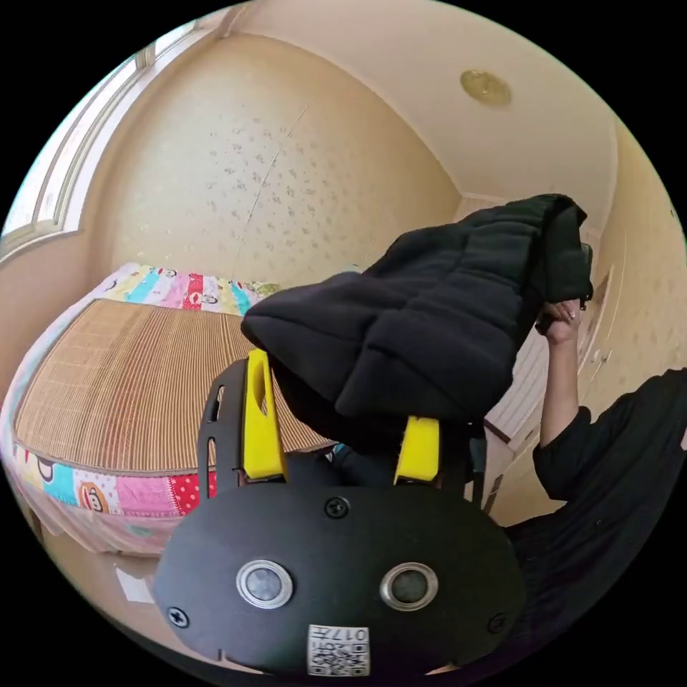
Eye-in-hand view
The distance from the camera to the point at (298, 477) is 13.4 in.
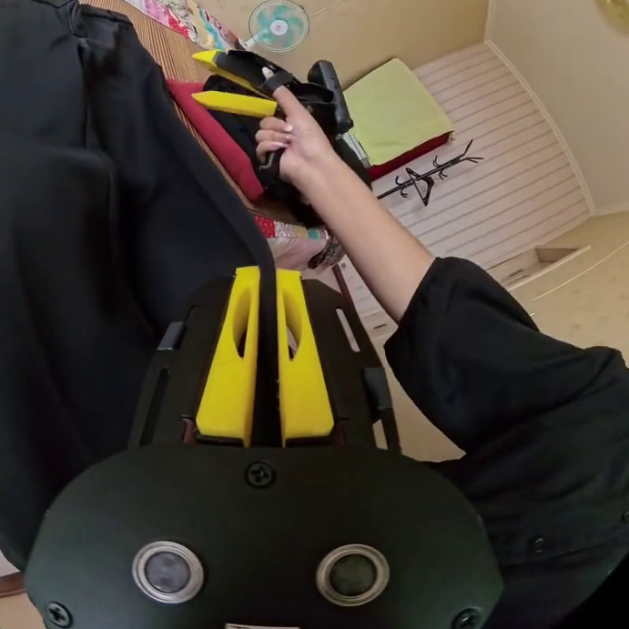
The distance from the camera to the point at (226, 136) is 20.6 in.
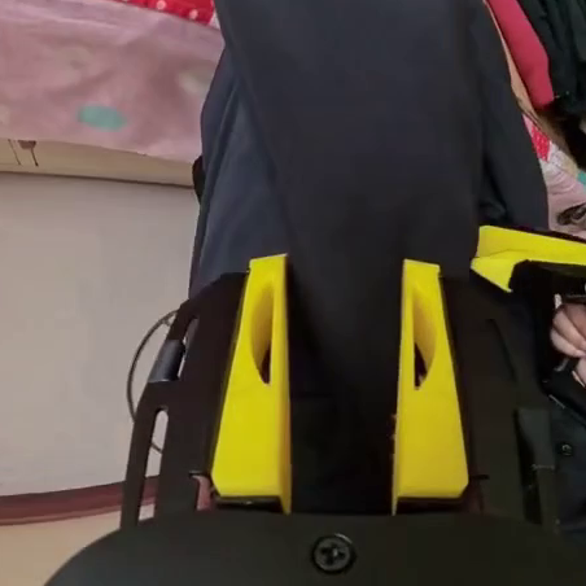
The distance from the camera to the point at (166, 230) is 38.3 in.
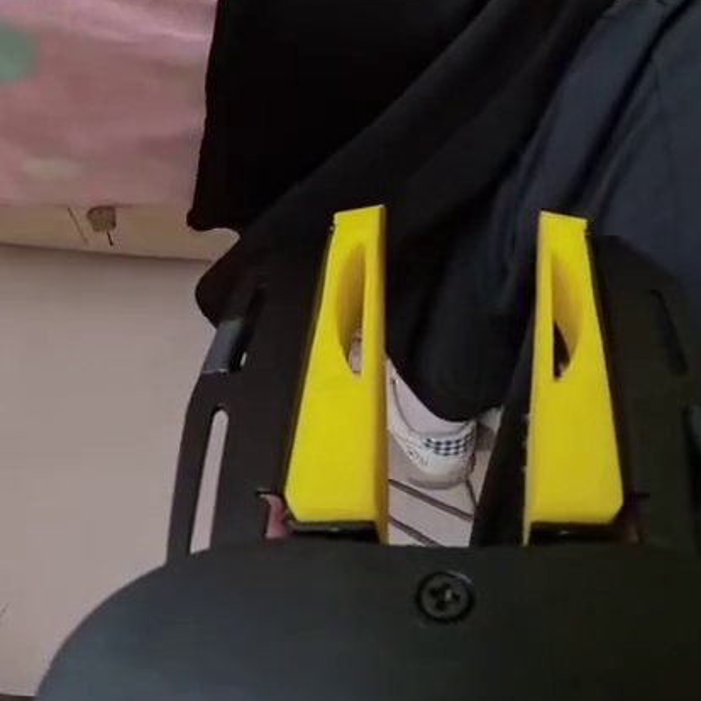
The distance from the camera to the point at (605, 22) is 7.7 in.
